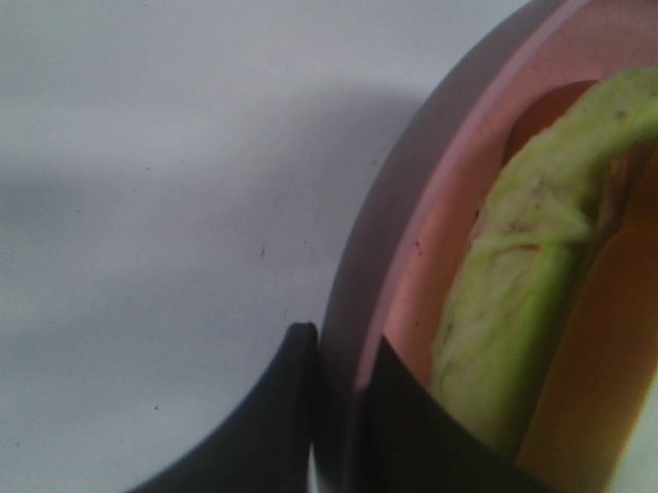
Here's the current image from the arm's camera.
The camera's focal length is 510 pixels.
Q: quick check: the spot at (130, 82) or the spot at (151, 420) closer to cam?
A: spot at (130, 82)
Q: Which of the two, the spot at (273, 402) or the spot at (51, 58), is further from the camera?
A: spot at (51, 58)
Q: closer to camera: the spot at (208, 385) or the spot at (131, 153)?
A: spot at (131, 153)
